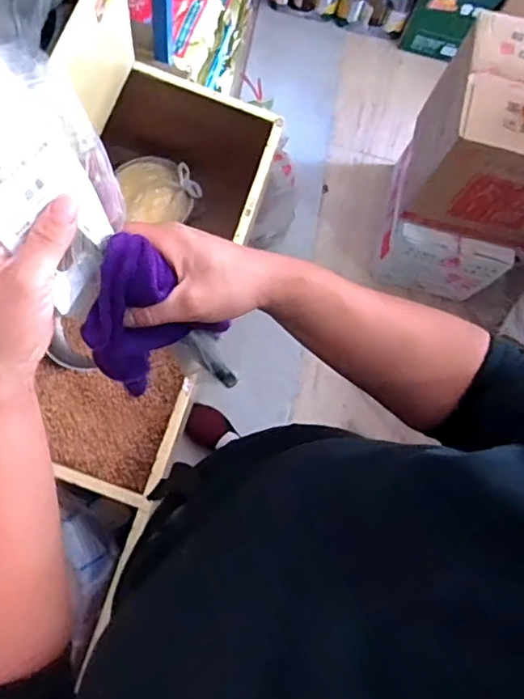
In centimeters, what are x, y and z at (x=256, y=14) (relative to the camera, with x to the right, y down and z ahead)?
(-1.9, -106.8, 164.9)

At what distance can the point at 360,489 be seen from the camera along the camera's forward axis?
1.037ft

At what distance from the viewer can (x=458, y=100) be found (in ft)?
3.50

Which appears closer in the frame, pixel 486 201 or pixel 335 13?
pixel 486 201

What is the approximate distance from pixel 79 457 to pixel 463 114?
918mm

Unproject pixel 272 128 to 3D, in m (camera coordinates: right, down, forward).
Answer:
(0.015, -0.405, 0.972)

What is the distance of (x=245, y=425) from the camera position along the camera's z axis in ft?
5.02

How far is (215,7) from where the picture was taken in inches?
44.63

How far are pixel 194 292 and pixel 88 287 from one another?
0.07m

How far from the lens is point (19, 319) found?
287 millimetres

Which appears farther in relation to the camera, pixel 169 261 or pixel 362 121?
pixel 362 121

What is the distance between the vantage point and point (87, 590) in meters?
0.85

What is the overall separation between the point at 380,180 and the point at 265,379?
70.4 cm

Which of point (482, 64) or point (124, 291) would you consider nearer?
point (124, 291)

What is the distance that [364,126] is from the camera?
1.64 metres

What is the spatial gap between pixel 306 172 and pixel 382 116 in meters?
0.36

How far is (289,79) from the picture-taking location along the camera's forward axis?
1.71m

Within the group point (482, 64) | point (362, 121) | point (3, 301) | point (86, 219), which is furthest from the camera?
point (362, 121)

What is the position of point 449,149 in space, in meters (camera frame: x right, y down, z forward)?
(0.356, -0.396, 1.090)

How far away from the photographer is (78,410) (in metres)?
0.91

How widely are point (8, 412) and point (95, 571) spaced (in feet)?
2.14

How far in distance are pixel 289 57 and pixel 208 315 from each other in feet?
5.26

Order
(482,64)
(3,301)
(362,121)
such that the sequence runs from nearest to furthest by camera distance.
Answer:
(3,301)
(482,64)
(362,121)
